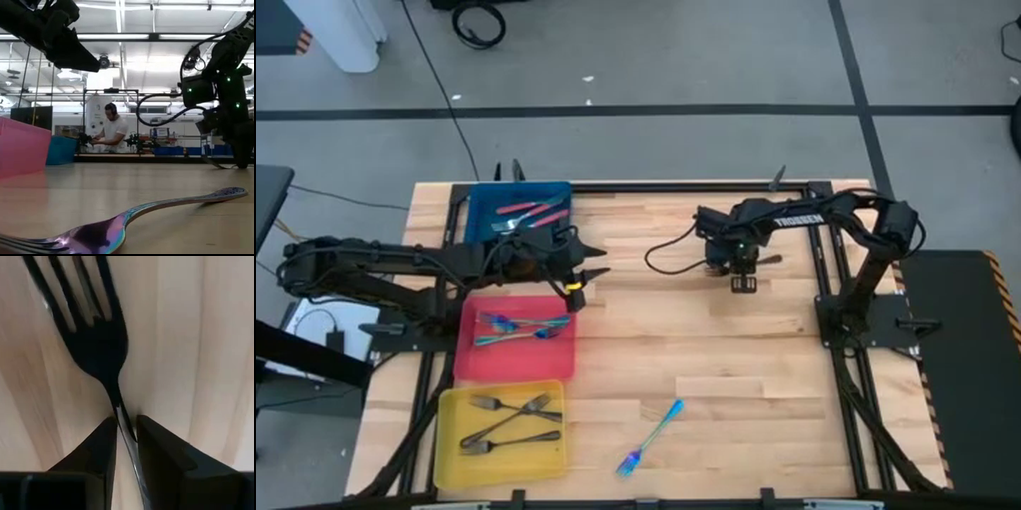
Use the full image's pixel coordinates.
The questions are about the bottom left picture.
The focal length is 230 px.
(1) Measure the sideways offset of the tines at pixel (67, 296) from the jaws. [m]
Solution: 0.024 meters left
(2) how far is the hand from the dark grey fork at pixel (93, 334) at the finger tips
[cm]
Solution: 4.7 centimeters
